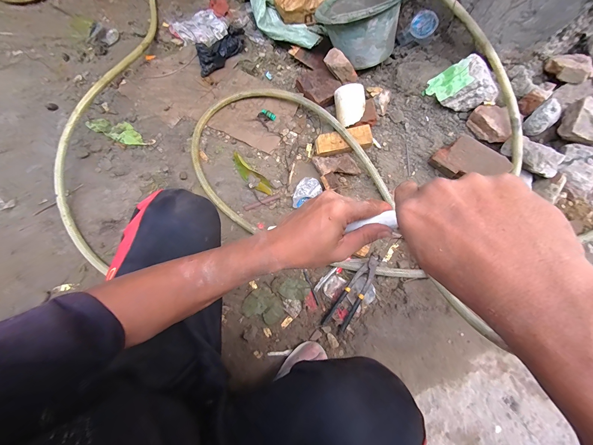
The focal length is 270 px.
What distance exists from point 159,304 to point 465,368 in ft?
2.160

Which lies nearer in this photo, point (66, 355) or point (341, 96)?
point (66, 355)

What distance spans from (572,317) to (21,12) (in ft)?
4.911

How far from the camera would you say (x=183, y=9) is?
3.071 ft

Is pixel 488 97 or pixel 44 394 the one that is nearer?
pixel 44 394

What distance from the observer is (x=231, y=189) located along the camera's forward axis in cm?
75.7

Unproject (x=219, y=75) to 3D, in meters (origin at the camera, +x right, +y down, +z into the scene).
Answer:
(-0.246, -0.469, 0.856)

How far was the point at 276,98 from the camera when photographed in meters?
0.820

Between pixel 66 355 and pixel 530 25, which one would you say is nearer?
pixel 66 355

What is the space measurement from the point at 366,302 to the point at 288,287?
0.664 ft

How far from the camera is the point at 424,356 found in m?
0.616

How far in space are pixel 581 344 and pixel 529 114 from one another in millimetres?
839

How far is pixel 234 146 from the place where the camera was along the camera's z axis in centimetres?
79.2

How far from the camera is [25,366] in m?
0.205

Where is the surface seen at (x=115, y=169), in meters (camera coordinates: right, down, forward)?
(-0.512, -0.150, 0.755)

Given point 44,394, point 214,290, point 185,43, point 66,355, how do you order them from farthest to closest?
point 185,43, point 214,290, point 66,355, point 44,394

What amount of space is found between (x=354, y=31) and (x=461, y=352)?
0.857 m

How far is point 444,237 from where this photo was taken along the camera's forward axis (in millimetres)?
177

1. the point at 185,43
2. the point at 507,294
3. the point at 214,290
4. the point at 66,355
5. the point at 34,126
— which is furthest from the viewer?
the point at 185,43

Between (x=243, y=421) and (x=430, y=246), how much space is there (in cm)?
29.5

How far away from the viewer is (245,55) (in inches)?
35.19

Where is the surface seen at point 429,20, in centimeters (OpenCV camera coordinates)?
(38.4, -58.2, 77.1)

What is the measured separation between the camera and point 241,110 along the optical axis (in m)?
0.822
